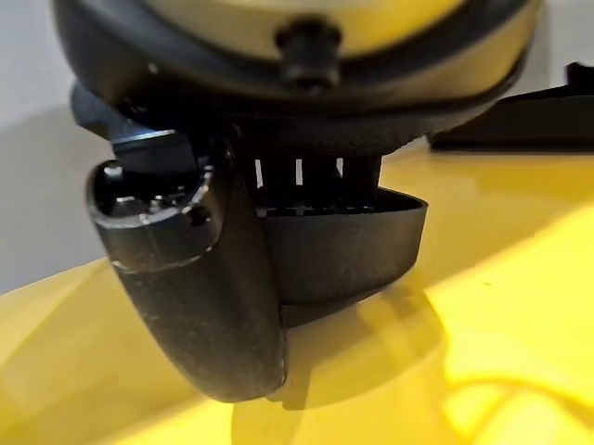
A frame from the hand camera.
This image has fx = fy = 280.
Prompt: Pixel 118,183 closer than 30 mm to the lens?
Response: nope

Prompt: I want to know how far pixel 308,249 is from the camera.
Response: 98 mm

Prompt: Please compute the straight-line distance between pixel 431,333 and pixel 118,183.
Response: 114 mm

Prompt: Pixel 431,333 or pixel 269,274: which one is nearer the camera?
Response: pixel 269,274

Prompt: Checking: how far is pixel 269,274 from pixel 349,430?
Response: 59 mm

